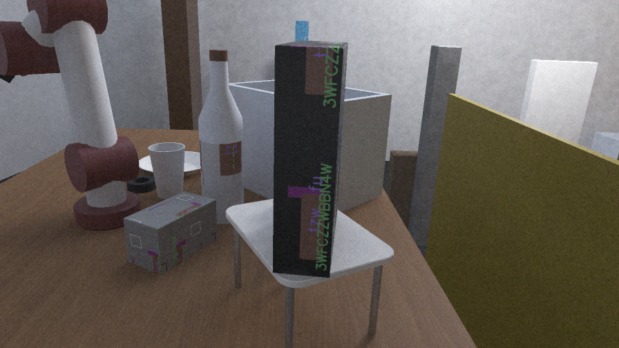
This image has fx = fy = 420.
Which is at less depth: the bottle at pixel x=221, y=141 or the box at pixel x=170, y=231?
the box
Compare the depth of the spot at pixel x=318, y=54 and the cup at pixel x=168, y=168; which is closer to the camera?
the spot at pixel x=318, y=54
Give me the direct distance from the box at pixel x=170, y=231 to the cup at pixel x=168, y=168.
about 26.1 centimeters
